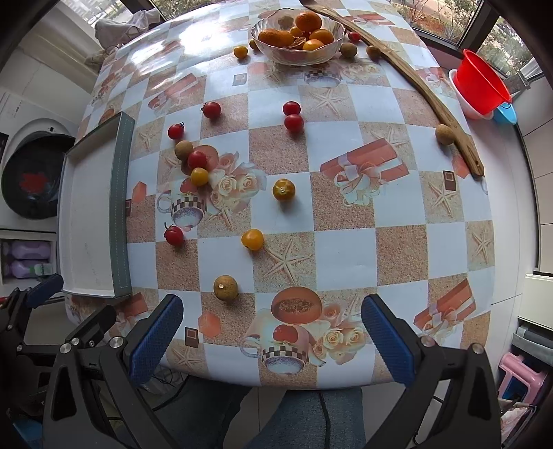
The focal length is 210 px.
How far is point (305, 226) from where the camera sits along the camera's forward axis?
0.217 meters

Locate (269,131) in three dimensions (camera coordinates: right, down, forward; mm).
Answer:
(-2, -123, 228)

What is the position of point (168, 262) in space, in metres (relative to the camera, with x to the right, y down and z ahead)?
(-0.129, 0.034, 0.243)

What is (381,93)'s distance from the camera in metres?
0.206

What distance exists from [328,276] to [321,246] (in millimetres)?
33

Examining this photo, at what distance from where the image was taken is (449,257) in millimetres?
184

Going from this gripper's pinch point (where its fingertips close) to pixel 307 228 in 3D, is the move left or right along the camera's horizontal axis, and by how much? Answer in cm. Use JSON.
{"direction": "right", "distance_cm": 3.6}

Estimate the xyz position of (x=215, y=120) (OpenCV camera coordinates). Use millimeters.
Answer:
(-73, -150, 240)

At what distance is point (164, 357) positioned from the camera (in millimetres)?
233

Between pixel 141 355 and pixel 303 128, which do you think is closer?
pixel 141 355

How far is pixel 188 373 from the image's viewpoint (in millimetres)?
228

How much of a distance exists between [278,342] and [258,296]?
55 millimetres

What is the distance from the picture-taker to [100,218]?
0.265m

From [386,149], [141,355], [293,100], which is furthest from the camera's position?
[293,100]

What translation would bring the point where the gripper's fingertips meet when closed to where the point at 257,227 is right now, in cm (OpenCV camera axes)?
(-1.6, -4.5, 9.6)

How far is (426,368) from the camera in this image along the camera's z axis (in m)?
0.047

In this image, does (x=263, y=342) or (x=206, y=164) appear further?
(x=206, y=164)

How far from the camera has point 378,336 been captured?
3.19 inches

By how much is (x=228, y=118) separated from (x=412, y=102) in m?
0.252

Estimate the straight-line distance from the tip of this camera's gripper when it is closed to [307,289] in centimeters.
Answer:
9.4

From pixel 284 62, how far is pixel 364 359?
376 millimetres

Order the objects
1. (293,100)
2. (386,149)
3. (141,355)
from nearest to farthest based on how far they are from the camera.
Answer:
(141,355) < (386,149) < (293,100)

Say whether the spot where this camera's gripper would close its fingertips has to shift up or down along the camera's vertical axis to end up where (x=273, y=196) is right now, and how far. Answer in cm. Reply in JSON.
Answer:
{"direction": "up", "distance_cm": 7.9}

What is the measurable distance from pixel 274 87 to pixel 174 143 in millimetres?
154

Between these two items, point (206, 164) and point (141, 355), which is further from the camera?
point (206, 164)

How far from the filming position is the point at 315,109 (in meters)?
0.220

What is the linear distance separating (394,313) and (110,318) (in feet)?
0.885
